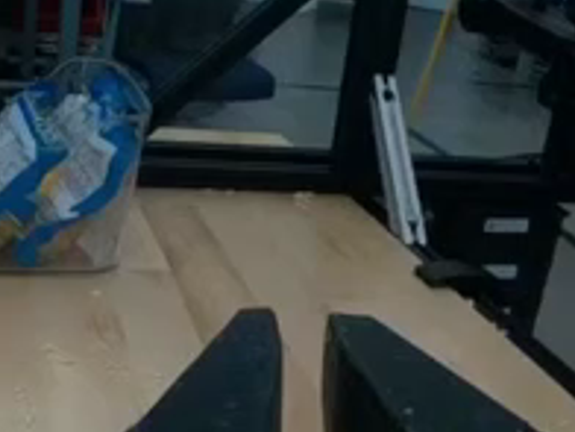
I'd like the distance from the camera to point (415, 186). Answer: about 789mm
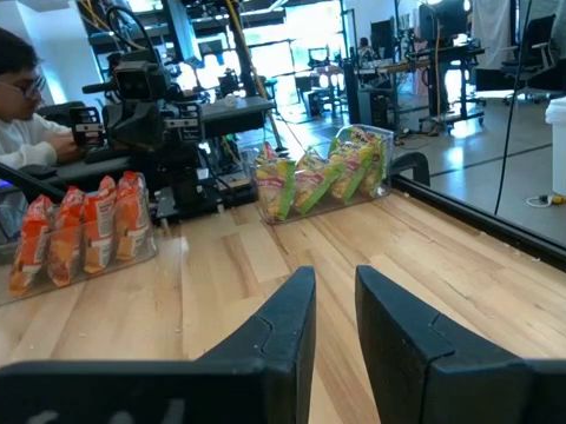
I'd like the distance from the camera to point (386, 110). Answer: about 4539mm
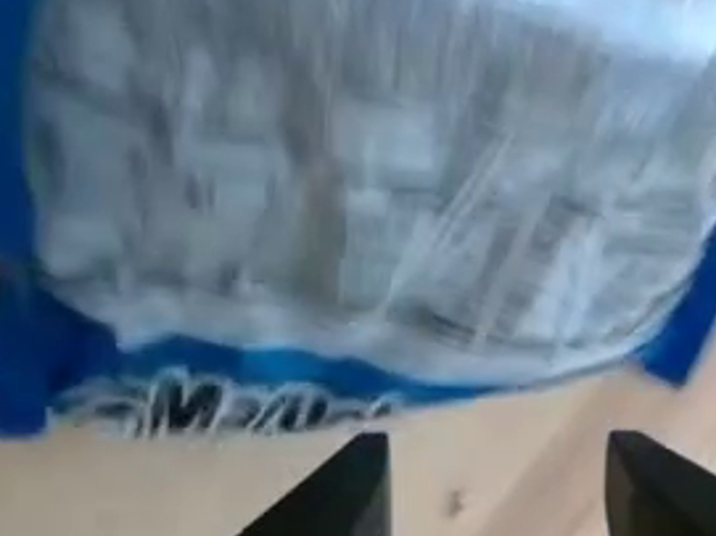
I'd like the distance from the camera to point (228, 80). Answer: about 95mm
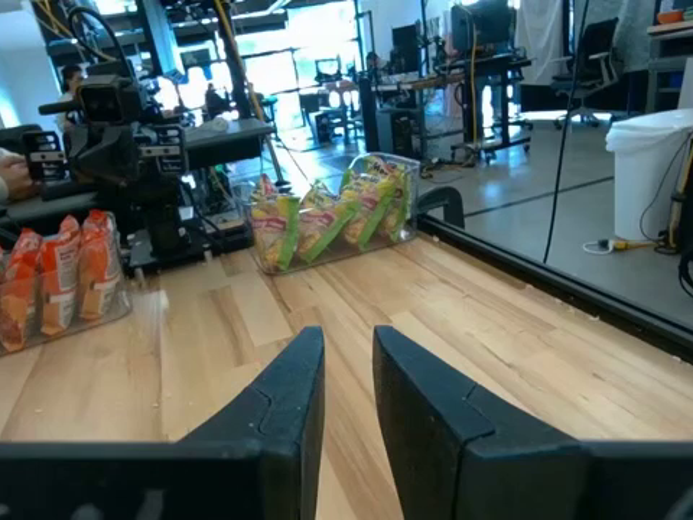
I'd like the distance from the camera to point (558, 106). Answer: about 4755mm
